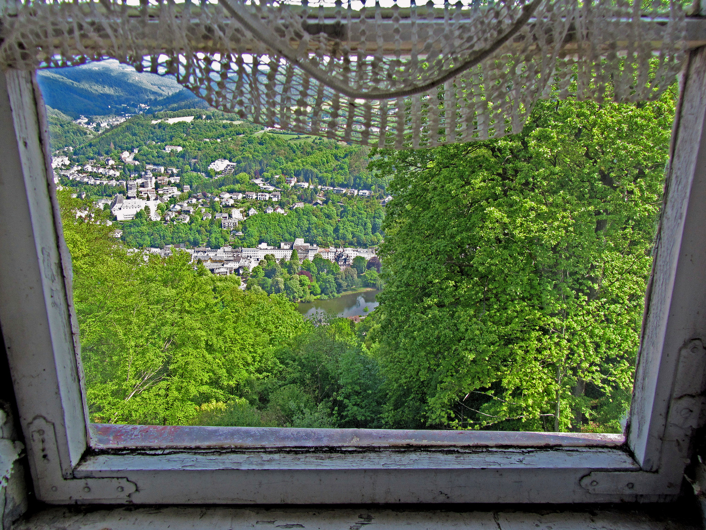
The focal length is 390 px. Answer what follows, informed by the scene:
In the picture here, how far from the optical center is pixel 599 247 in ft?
12.7

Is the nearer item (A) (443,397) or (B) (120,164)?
(B) (120,164)

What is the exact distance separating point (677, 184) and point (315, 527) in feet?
2.72

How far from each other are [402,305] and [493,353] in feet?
3.74

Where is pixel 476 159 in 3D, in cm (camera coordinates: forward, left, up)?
(427, -135, 116)

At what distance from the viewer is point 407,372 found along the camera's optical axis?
4637 millimetres

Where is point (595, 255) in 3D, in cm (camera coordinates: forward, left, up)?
(384, -239, 9)

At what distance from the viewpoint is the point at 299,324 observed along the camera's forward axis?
7816 mm

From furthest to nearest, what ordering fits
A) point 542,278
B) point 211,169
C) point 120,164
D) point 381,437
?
point 542,278, point 211,169, point 120,164, point 381,437

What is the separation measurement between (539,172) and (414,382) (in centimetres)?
278

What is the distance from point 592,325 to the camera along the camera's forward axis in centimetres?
396

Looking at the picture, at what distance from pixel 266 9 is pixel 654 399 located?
865 mm

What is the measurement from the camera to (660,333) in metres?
0.68

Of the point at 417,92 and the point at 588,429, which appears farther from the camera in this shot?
the point at 588,429

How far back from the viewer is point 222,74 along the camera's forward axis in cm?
47

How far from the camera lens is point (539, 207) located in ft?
12.3

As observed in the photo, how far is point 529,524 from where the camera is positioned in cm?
69

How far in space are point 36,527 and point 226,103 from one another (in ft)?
2.53

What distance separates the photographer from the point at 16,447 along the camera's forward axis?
66 centimetres

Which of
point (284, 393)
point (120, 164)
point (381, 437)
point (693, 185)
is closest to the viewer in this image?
point (693, 185)

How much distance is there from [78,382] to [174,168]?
3.33m

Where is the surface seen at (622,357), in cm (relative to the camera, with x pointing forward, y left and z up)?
(421, -291, -100)

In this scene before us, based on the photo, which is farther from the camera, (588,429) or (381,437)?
(588,429)
